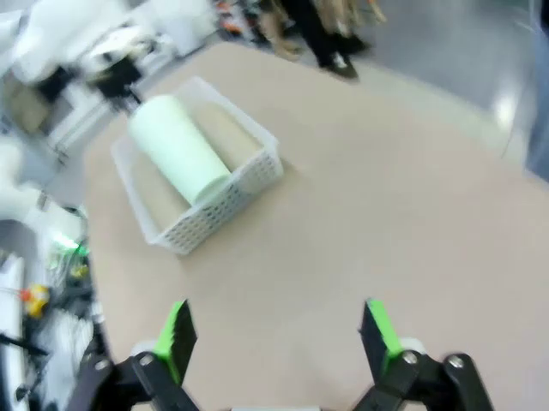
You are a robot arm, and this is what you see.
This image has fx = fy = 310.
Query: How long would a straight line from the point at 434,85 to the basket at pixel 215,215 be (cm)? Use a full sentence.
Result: The vector from the point at 434,85 to the basket at pixel 215,215 has a length of 177.8cm.
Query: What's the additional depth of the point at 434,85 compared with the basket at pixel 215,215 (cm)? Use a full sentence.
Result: The depth gap between the basket at pixel 215,215 and the farther point at 434,85 is 119.5cm.
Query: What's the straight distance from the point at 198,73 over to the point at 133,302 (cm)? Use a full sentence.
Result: The point at 198,73 and the point at 133,302 sit about 65.4cm from each other.
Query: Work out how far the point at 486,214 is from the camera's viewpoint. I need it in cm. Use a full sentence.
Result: The z-distance from the camera to the point at 486,214 is 29.6cm.
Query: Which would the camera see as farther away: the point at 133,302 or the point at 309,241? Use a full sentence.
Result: Of the pair the point at 133,302 and the point at 309,241, the one farther out is the point at 133,302.
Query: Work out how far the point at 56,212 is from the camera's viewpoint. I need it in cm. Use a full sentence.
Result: From the lens, the point at 56,212 is about 76.4cm away.
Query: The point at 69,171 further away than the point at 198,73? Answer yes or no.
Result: yes
